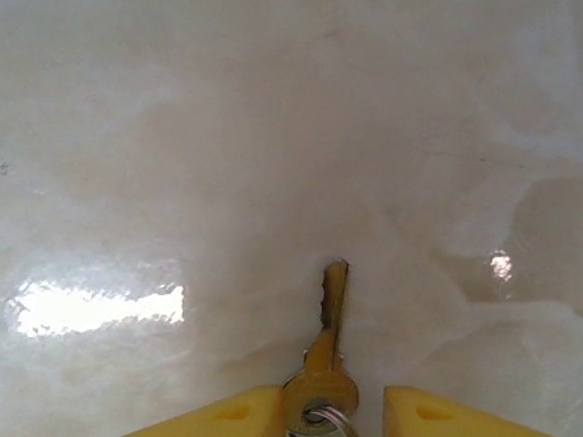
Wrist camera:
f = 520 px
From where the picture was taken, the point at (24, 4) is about 0.083 m away.
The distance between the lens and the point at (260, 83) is 0.083 m.
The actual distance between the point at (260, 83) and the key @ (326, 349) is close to 0.047 m.
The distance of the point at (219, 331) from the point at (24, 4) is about 0.062 m.
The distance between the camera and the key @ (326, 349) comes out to 0.092 m.
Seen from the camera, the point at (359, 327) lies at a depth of 0.093 m.
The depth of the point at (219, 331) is 0.095 m.
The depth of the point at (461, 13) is 0.079 m.
